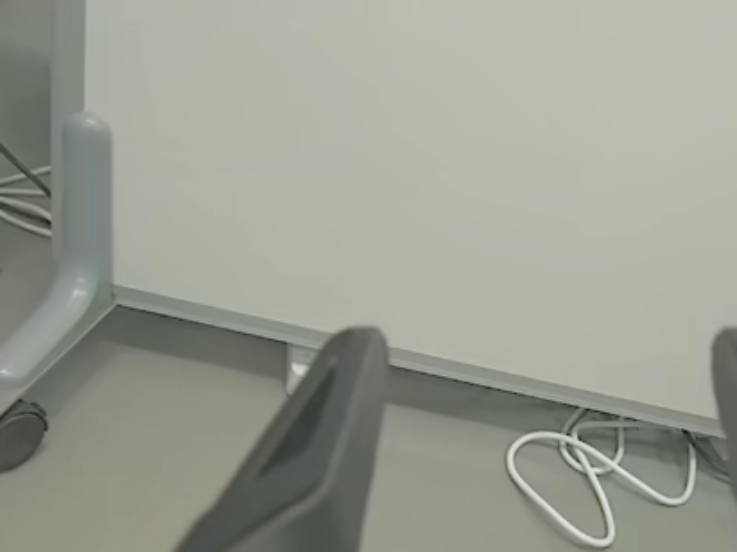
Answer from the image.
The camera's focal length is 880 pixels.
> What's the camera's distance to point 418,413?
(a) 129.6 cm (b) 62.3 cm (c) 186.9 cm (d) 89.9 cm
d
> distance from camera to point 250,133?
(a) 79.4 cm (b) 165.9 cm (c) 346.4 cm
a
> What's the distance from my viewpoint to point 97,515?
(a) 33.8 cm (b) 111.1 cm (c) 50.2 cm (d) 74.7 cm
d
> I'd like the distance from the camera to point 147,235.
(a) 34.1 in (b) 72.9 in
a
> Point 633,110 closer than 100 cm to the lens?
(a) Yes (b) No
a
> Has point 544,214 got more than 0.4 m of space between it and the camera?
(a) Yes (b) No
a
